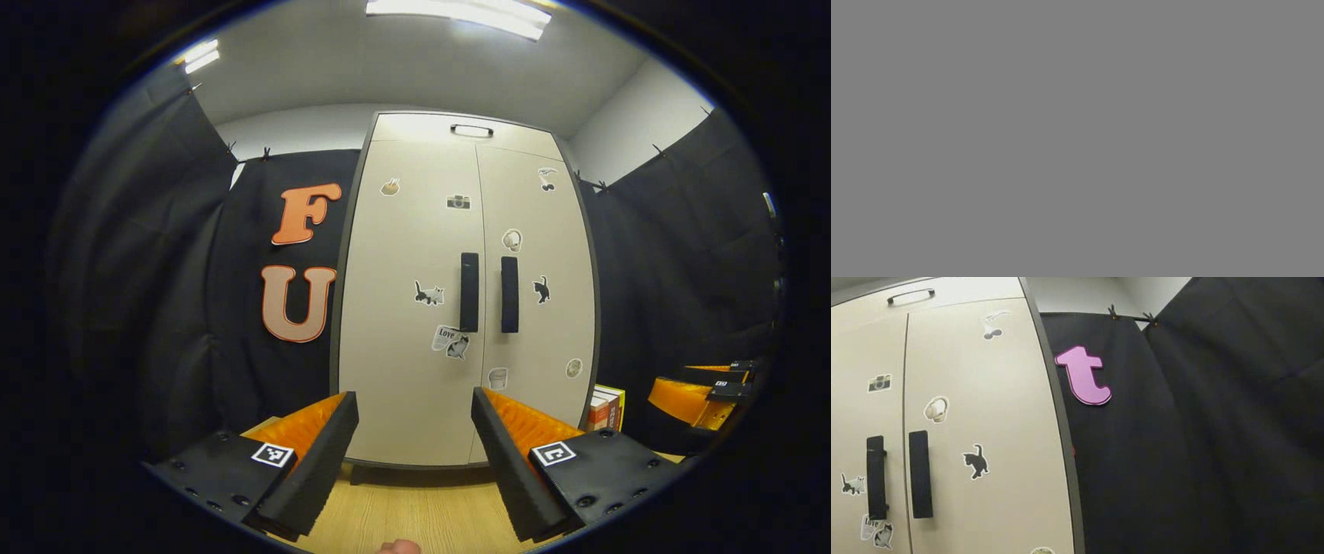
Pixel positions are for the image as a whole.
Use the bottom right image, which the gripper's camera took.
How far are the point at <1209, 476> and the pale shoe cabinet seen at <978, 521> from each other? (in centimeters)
Best guess: 80.9 cm.
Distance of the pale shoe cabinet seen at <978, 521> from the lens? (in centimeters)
It's 36.4 cm away.
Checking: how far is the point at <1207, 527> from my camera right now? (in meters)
Approximately 0.828 m.
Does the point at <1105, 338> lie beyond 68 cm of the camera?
Yes
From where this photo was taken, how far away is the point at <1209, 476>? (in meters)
Approximately 0.884 m.
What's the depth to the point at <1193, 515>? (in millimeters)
Roughly 880 mm.
